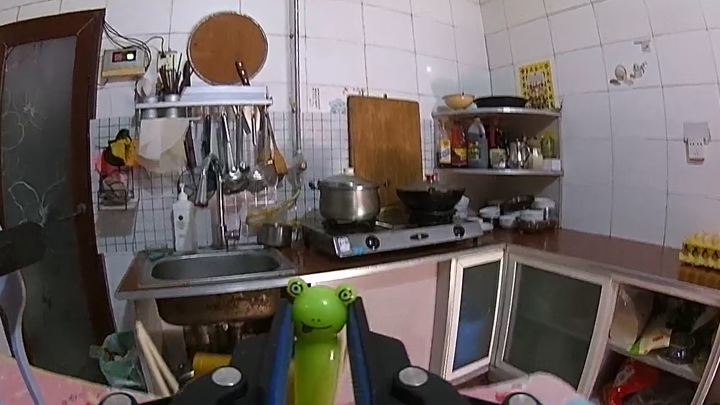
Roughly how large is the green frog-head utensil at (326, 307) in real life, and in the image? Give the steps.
Real size ≈ 1.8 cm
Edge pixels: (291, 307), (347, 307)
Size in pixels = 347 − 291 = 56 px
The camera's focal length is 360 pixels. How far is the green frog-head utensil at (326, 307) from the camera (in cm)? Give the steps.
Distance = focal length × real size ÷ size in pixels = 360 × 1.8 ÷ 56 = 11.6 cm
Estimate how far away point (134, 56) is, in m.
1.335
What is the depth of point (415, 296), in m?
1.377
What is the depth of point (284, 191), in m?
1.639
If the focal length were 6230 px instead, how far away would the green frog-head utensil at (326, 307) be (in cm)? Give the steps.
Distance = focal length × real size ÷ size in pixels = 6230 × 1.8 ÷ 56 = 200.2 cm
